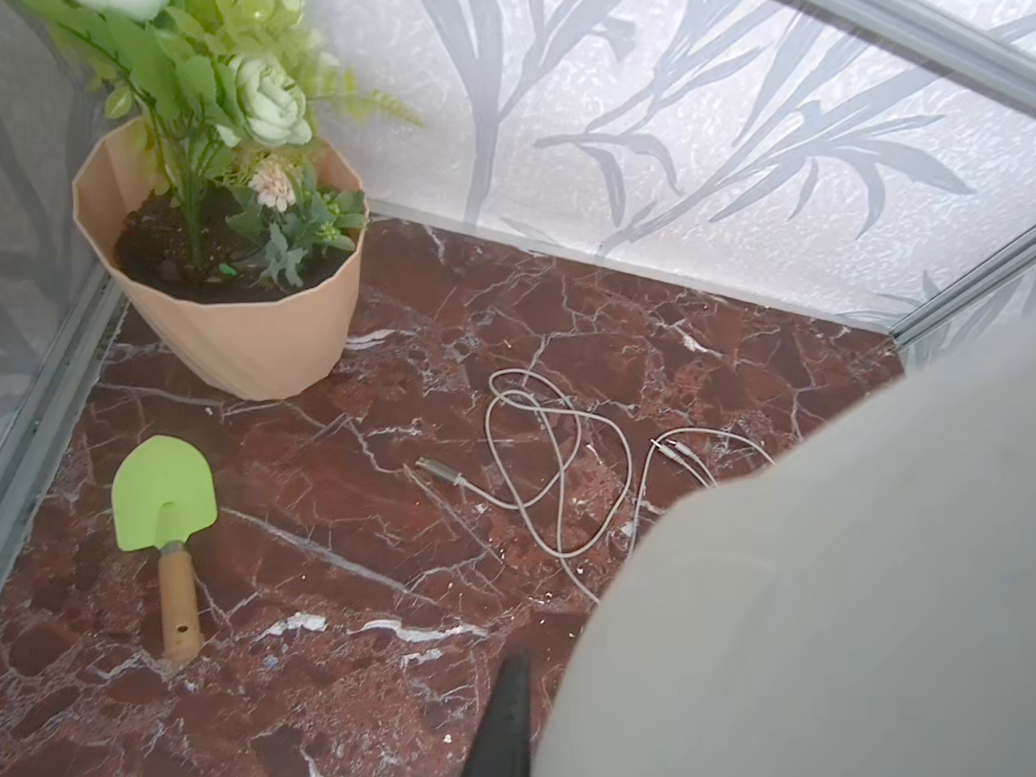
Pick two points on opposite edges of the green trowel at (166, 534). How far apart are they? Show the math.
Physical size ≈ 19.3 cm
Opposite edges: (157, 436), (180, 664)
Size in pixels = sqrt((180 - 157)^2 + (664 - 436)^2) = 229 px
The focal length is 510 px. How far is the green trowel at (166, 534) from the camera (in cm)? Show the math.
Distance = focal length * physical size / size in pixels = 510 * 19.3 / 229 = 43.0 cm
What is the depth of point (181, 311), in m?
0.36
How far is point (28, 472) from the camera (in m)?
0.45
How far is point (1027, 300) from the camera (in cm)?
79.0
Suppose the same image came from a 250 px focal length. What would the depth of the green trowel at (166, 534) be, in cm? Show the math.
Distance = focal length * physical size / size in pixels = 250 * 19.3 / 229 = 21.1 cm
